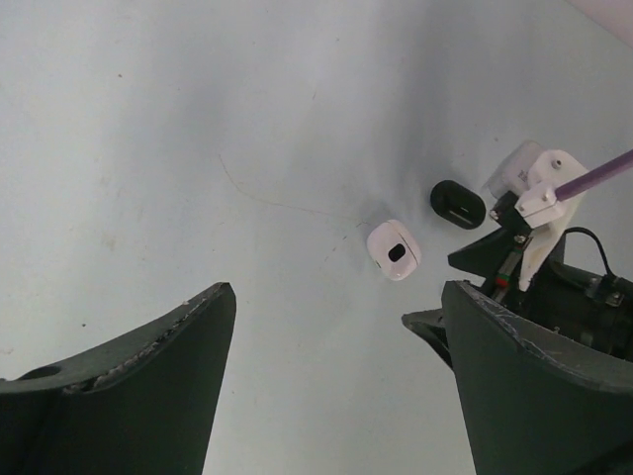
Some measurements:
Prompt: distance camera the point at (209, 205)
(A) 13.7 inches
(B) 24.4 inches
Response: (A)

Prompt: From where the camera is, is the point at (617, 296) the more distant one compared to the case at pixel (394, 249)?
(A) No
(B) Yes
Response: (A)

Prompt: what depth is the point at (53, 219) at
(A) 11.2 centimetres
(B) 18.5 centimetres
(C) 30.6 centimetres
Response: (C)

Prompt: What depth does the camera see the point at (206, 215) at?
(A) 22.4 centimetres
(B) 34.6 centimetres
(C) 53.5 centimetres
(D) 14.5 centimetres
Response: (B)

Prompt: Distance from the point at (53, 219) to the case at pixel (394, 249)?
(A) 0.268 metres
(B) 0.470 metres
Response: (A)

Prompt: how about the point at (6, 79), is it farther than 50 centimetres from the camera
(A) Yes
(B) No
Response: (B)

